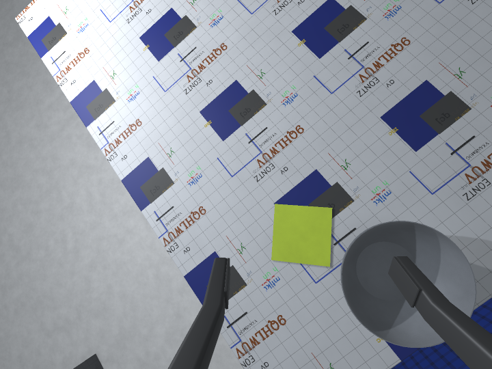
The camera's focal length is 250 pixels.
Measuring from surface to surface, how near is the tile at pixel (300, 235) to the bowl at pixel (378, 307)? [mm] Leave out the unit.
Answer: 35
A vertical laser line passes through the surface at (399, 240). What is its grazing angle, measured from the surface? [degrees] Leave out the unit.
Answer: 38
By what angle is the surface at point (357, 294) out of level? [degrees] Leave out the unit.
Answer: 57
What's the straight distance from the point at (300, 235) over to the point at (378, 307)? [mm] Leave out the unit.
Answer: 169
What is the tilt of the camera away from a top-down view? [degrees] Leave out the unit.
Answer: 14
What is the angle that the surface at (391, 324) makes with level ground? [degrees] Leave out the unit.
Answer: 64
